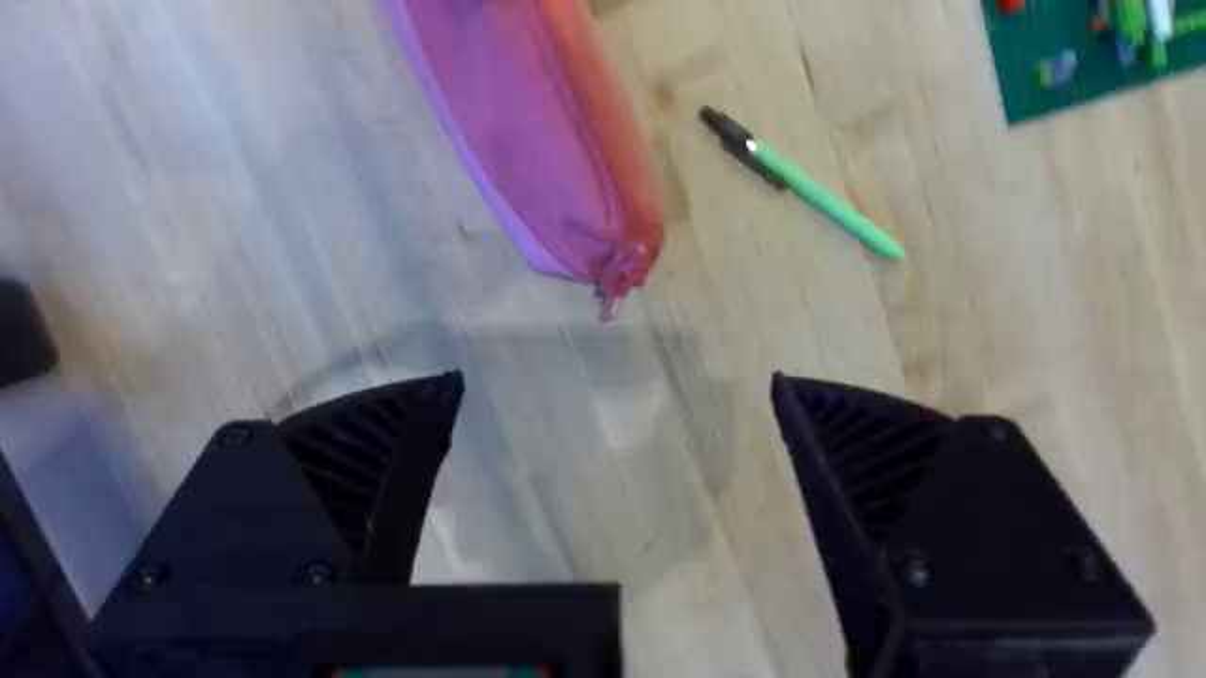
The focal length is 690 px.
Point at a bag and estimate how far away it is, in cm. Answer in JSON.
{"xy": [530, 132], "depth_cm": 28.8}
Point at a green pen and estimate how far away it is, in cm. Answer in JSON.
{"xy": [809, 187], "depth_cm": 38.6}
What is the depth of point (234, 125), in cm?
33.5
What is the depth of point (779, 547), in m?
0.407
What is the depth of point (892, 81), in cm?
39.8
